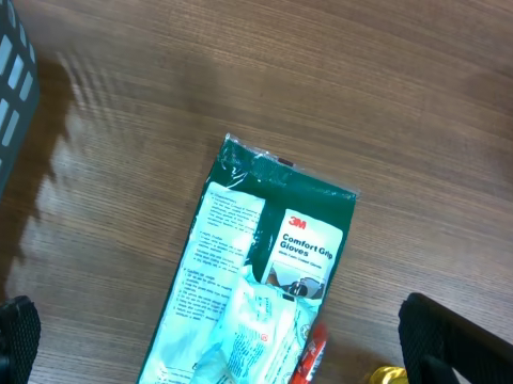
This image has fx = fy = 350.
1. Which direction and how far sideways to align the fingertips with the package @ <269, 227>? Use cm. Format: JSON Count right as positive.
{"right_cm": 4.3}
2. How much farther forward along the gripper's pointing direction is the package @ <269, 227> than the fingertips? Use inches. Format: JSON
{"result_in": 7.3}
